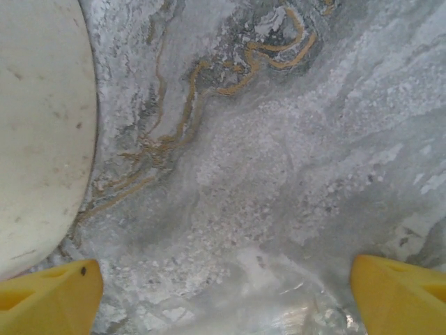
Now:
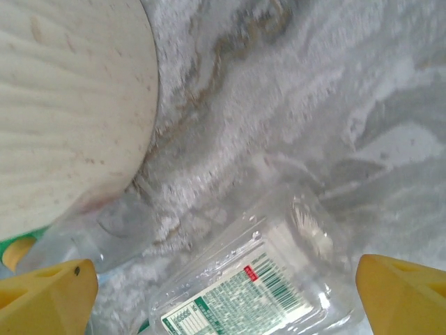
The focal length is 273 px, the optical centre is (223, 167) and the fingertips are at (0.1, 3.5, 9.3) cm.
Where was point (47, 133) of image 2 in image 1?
out of view
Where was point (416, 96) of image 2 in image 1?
out of view
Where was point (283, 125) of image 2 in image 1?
[291, 214]
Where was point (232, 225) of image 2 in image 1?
[204, 332]
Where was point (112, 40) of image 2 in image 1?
out of view
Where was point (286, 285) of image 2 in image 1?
out of view
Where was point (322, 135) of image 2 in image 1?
[352, 241]
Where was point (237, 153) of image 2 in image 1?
[215, 240]
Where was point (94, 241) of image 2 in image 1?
out of view
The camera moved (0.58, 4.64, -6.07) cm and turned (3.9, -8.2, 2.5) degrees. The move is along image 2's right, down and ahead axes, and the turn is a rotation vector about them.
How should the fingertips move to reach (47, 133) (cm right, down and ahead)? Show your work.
Same point in image 1: out of view, so can't triangulate
Depth by eye ≈ 13.2 cm
Right of the camera = (x - centre x) · depth / focal length = (47 - 223) · 13.2 / 273 = -8.5 cm
Down from the camera = (y - centre y) · depth / focal length = (133 - 167) · 13.2 / 273 = -1.6 cm
From the fingertips = (right, down, depth) - fingertips = (-8.5, -1.6, 13.2) - (0.1, 3.5, 9.3) = (-8.6, -5.1, 3.9) cm
Would the fingertips close on that exact spot? no
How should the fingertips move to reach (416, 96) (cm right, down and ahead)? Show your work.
Same point in image 1: out of view, so can't triangulate
Depth by eye ≈ 12.3 cm
Right of the camera = (x - centre x) · depth / focal length = (416 - 223) · 12.3 / 273 = 8.7 cm
Down from the camera = (y - centre y) · depth / focal length = (96 - 167) · 12.3 / 273 = -3.2 cm
From the fingertips = (right, down, depth) - fingertips = (8.7, -3.2, 12.3) - (0.1, 3.5, 9.3) = (8.6, -6.7, 3.0) cm
Would the fingertips close on that exact spot? no
